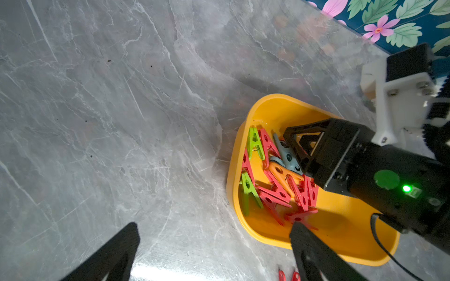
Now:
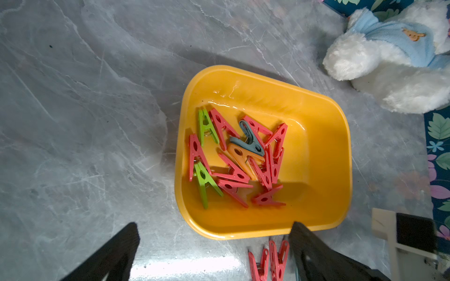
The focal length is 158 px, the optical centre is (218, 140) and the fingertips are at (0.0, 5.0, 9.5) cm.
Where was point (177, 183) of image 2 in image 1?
[232, 187]
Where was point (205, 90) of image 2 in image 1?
[259, 112]
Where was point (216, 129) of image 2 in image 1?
[263, 146]
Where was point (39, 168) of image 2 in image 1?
[129, 153]
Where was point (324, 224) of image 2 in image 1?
[365, 258]
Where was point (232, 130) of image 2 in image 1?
[275, 150]
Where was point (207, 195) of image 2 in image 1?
[249, 203]
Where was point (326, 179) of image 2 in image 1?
[368, 215]
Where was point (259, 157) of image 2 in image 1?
[297, 176]
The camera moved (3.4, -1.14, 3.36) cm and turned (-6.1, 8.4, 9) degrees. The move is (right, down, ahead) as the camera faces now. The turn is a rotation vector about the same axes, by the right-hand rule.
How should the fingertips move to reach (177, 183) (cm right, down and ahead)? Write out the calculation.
Same point in image 1: (232, 187)
Lens distortion: small
Corrected for the turn = (232, 187) rotated by (6.1, -8.4, -9) degrees = (214, 168)
Parallax in x = 214 - 177 = 37 px
Pixels from centre = 214 - 218 = -4 px
Depth = (focal length · move right - pixels from centre · move ahead) / parallax = (158 · 3.4 - (-4) · 3.36) / 37 = (537.2 - (-13.44)) / 37 = 550.64 / 37 = 14.9 cm
Right of the camera ≈ -3.8 cm
Down from the camera ≈ 3.8 cm
From the fingertips = (right, down, depth) - fingertips = (-3.8, 3.8, 14.9) - (0.0, 5.0, 9.5) = (-3.8, -1.2, 5.4) cm
Between the fingers? no
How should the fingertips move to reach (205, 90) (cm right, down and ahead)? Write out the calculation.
Same point in image 1: (259, 112)
Lens distortion: small
Corrected for the turn = (259, 112) rotated by (6.1, -8.4, -9) degrees = (230, 91)
Parallax in x = 230 - 205 = 25 px
Pixels from centre = 230 - 218 = 12 px
Depth = (focal length · move right - pixels from centre · move ahead) / parallax = (158 · 3.4 - 12 · 3.36) / 25 = (537.2 - 40.32) / 25 = 496.88 / 25 = 19.9 cm
Right of the camera ≈ -1.6 cm
Down from the camera ≈ -5.9 cm
From the fingertips = (right, down, depth) - fingertips = (-1.6, -5.9, 19.9) - (0.0, 5.0, 9.5) = (-1.6, -10.9, 10.4) cm
Between the fingers? no
